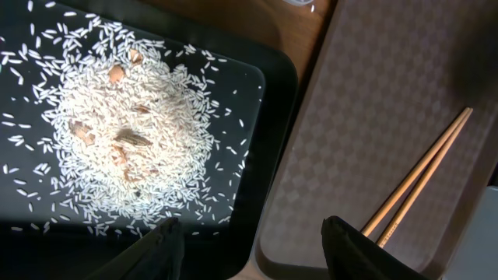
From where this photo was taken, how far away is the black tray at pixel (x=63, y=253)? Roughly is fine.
Approx. 186 millimetres.
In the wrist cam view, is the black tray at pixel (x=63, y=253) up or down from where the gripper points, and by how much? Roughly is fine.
Down by 85 millimetres.
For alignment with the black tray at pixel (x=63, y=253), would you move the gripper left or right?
Left.
